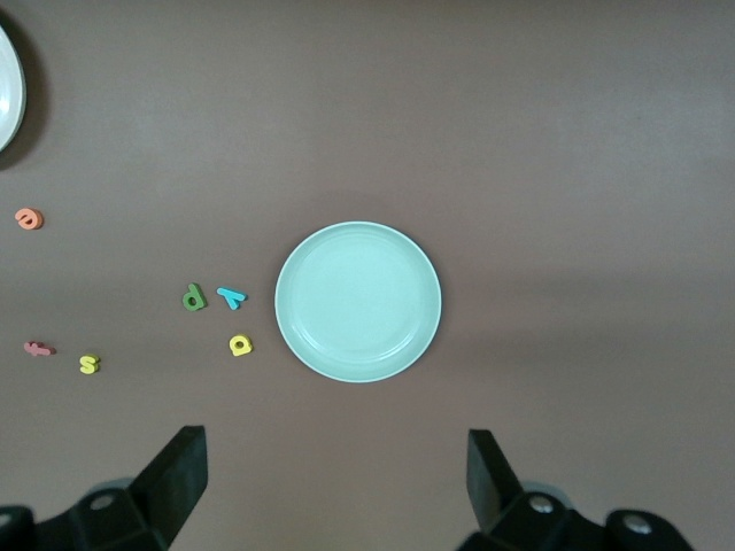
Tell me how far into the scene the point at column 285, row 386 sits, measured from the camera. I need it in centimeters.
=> about 58.1 centimeters
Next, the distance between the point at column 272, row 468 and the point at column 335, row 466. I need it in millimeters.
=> about 87 millimeters
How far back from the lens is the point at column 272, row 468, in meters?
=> about 0.605 meters
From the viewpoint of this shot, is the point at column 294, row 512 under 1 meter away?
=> yep
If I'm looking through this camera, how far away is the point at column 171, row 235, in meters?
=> about 0.545 meters
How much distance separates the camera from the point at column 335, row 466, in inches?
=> about 23.7 inches
